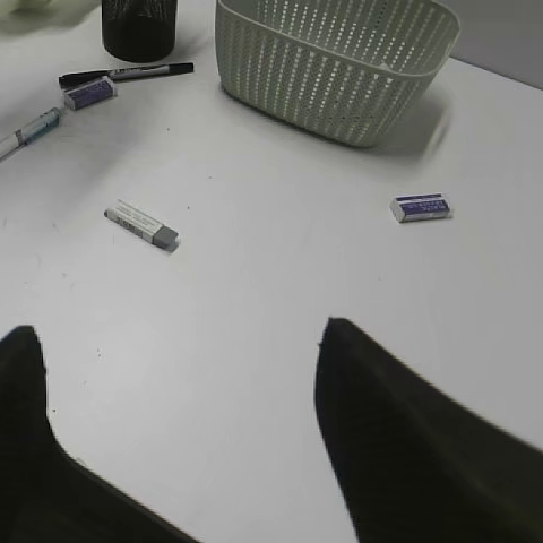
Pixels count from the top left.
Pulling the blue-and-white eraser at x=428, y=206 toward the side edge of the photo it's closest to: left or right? right
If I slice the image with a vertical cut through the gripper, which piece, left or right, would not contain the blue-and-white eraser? left
